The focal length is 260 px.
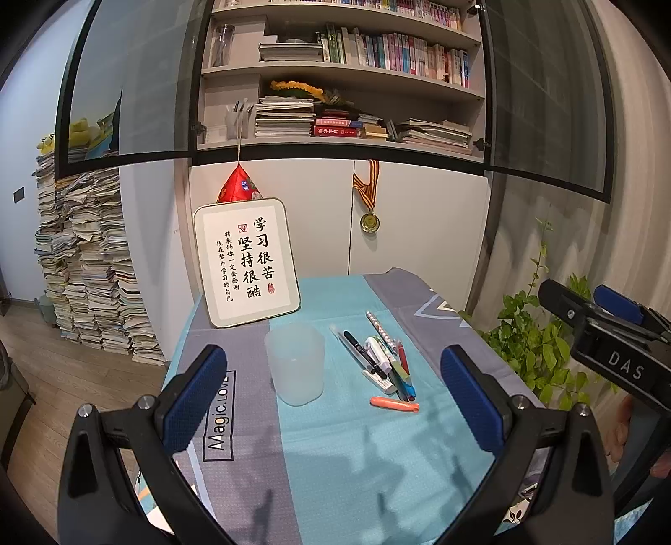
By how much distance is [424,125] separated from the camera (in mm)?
808

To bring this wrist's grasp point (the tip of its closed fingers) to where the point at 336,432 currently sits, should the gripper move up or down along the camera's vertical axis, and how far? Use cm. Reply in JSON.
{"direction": "down", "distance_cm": 16.6}

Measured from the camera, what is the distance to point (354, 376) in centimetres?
37.7

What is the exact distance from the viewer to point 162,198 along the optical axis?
62.3 cm

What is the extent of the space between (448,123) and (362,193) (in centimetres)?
49.6

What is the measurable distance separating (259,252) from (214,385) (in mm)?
429

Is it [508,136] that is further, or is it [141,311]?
[141,311]

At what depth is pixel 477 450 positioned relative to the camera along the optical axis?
0.237 metres

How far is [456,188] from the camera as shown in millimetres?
804

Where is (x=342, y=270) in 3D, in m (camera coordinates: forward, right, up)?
(0.880, 0.018, 0.011)

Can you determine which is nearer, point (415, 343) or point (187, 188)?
point (415, 343)

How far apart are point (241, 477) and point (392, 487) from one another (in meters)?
0.170

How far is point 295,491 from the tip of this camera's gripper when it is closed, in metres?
0.217

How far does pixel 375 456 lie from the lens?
248 millimetres

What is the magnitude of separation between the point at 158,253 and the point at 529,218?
1.285 metres

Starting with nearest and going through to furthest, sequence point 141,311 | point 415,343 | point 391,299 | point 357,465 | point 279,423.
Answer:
point 357,465
point 279,423
point 415,343
point 391,299
point 141,311

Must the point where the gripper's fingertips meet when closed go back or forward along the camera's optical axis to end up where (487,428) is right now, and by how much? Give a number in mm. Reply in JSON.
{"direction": "back", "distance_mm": 68}

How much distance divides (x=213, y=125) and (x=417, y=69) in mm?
787

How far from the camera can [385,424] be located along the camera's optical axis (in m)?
0.293

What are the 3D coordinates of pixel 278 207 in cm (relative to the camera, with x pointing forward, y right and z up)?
(51.8, -12.2, 14.0)

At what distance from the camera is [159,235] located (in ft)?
2.199

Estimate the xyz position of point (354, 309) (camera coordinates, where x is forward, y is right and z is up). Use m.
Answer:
(0.553, 0.038, -0.076)

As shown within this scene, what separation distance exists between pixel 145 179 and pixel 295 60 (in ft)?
1.969

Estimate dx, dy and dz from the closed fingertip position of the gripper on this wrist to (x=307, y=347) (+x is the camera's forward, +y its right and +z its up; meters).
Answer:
(0.212, -0.040, -0.067)

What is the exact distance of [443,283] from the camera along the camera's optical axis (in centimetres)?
96.0

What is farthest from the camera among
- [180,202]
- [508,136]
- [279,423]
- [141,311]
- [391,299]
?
[141,311]

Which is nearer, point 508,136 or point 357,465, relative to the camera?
point 357,465
